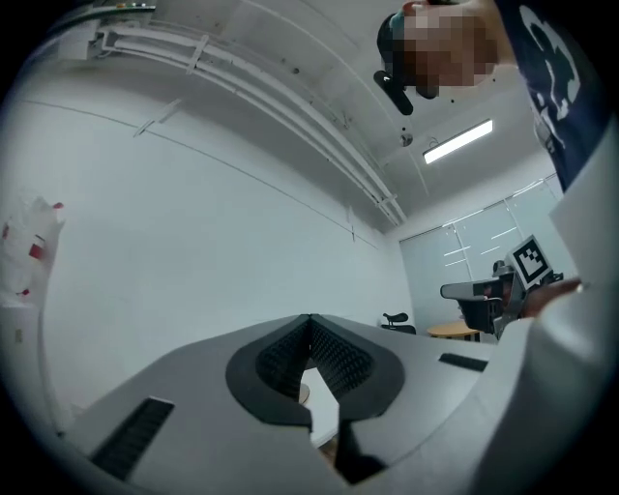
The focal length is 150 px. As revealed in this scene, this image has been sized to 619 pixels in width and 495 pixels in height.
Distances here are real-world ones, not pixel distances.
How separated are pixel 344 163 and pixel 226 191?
137.5 cm

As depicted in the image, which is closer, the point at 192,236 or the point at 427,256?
the point at 192,236

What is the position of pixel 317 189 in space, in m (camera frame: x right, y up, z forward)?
(0.111, 0.698, 1.767)

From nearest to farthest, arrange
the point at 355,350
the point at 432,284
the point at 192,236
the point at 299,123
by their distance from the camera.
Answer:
1. the point at 355,350
2. the point at 192,236
3. the point at 299,123
4. the point at 432,284

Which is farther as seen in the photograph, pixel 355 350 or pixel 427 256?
pixel 427 256

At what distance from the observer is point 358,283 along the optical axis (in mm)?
1698

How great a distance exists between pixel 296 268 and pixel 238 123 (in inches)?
65.08

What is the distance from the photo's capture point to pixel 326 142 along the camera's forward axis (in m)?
1.392

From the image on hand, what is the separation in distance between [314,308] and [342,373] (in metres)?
1.166

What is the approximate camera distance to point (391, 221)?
105.86 inches

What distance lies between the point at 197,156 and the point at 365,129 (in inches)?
98.40

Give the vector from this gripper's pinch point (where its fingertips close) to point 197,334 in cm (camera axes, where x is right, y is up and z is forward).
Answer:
(-57.5, -40.6, 45.9)

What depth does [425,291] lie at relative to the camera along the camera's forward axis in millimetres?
2068

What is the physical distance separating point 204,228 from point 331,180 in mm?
1911

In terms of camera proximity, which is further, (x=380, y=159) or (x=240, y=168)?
(x=380, y=159)

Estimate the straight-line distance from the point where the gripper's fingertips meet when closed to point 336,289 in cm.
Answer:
136.8

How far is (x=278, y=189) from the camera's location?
1304 mm

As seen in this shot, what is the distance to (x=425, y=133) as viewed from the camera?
172.6cm

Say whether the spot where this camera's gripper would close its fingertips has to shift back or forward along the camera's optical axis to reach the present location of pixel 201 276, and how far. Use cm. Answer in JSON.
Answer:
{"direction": "forward", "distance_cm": 57.6}

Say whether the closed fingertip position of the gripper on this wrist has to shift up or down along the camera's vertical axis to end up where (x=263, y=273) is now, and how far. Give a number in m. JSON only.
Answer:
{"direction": "down", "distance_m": 0.135}

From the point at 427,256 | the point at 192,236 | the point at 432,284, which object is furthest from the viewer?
the point at 427,256

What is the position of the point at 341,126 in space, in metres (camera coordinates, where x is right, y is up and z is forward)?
(0.472, 1.708, 1.721)

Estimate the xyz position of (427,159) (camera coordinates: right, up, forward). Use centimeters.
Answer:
(165.5, 120.3, 151.8)

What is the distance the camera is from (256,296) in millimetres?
866

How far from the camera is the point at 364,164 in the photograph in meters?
1.626

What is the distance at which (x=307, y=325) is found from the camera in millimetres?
99

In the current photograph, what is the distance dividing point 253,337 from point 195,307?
32.45 inches
